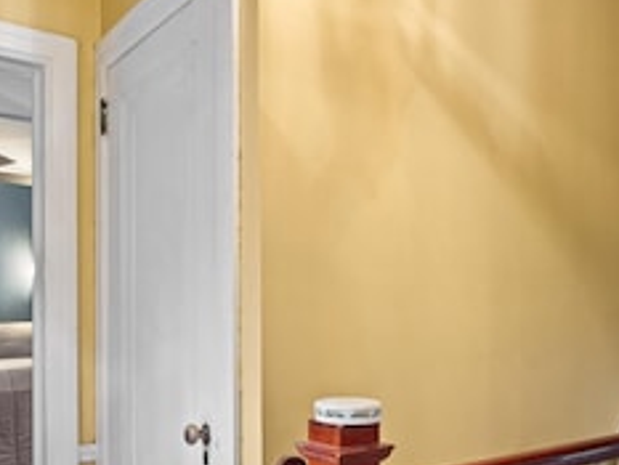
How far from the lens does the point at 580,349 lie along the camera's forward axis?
8.08 feet

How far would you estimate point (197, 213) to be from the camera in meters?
1.83

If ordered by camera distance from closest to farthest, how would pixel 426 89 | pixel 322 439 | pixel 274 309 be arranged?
pixel 322 439 → pixel 274 309 → pixel 426 89

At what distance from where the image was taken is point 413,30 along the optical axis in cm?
199

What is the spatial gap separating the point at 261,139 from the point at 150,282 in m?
0.66

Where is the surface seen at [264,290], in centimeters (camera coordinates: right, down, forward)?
(-11, 14, 159)

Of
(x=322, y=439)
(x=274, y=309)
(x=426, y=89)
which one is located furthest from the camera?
(x=426, y=89)

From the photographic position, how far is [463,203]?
208cm

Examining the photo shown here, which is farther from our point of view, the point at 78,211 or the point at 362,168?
the point at 78,211

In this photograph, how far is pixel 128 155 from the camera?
7.25 feet

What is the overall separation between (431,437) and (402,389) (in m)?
0.20

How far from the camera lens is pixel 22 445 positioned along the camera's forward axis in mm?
3942

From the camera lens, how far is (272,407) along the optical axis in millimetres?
1572

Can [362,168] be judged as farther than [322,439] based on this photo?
Yes

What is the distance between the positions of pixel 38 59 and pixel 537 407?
198cm

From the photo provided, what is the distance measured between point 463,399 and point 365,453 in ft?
2.62

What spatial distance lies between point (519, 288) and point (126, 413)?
131 centimetres

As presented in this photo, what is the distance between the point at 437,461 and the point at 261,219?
886 millimetres

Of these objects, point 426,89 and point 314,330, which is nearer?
point 314,330

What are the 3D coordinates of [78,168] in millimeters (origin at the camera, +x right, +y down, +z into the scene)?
(-773, -197, 2346)

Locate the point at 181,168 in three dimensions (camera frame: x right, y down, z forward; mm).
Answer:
(-348, -159, 1913)

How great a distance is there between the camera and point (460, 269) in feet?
6.73

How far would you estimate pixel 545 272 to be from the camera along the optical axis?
234 cm
